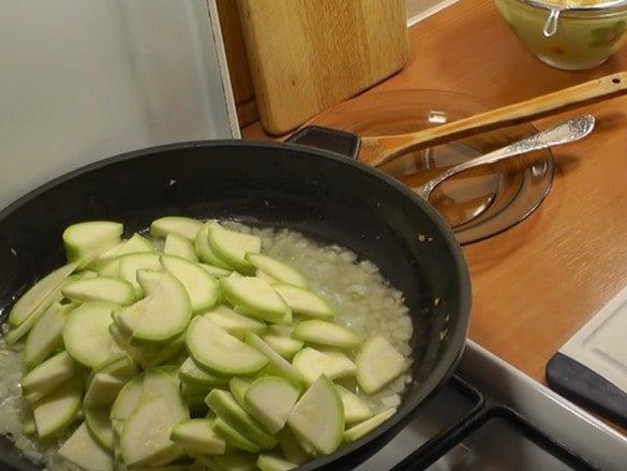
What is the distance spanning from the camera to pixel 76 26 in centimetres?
70

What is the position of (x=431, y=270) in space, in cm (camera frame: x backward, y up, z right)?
(-70, -3, 9)

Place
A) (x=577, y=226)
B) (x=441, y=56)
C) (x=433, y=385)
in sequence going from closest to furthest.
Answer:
(x=433, y=385)
(x=577, y=226)
(x=441, y=56)

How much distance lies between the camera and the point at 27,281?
74 cm

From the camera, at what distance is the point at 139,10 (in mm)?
737

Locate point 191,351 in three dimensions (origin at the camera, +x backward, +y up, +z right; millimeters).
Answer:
(-604, -80, -84)

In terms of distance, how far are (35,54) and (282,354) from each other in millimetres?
305

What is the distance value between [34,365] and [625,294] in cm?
50

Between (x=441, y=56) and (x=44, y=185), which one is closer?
(x=44, y=185)

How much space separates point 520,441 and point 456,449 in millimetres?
49

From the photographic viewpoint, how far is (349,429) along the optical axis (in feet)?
1.96

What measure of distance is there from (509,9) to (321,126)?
0.95 ft

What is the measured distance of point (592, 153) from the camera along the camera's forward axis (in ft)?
3.13

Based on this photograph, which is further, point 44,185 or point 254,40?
point 254,40

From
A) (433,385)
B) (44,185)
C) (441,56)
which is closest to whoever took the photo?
(433,385)

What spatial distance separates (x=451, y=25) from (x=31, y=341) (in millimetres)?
768

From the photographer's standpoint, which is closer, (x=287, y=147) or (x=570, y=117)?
(x=287, y=147)

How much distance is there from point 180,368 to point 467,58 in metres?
0.68

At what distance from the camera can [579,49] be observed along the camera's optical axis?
3.37 feet

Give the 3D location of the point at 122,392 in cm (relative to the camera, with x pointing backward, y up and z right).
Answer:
(-61, -11, -13)

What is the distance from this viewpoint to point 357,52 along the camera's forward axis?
1042mm

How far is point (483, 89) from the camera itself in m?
1.08

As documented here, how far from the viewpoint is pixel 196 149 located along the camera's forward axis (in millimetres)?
773
